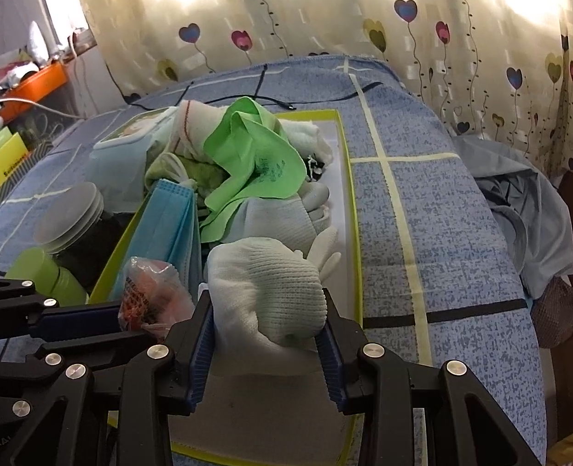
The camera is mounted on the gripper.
distance the spot at (248, 61) and the spot at (107, 353)
Measure in centimeters. No need to be exact. Leave out the unit.

60

dist the spot at (124, 90) to the spot at (122, 370), in centimeters? No need to be exact. Leave out the unit.

75

From where the camera sits, does the spot at (323, 158) lie nearer than the spot at (439, 37)? True or false?

True.

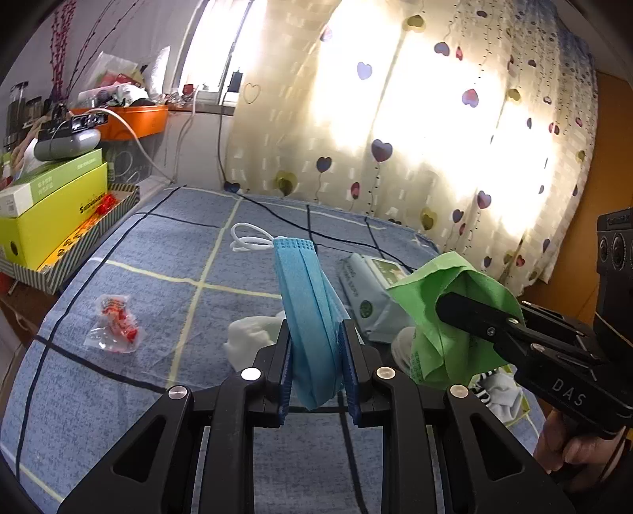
distance the spot at (386, 71) and the spot at (264, 150)
Measure in centimeters. No need to be exact. Leave out the unit.

40

dist the spot at (519, 318) to the spot at (259, 145), in centimeters? No need to be exact. Leave out the unit.

58

From where the camera sits, does the spot at (386, 71) lie nearer than the spot at (306, 471)? True or false?

False.

